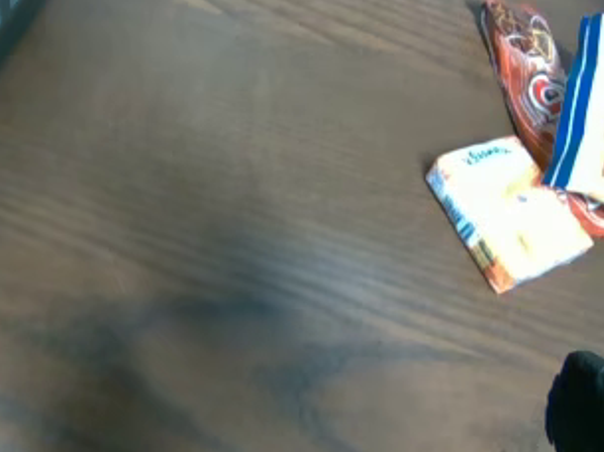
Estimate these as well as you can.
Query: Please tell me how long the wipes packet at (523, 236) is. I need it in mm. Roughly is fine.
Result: 73
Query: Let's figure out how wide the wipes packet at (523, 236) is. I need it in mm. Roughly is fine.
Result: 49
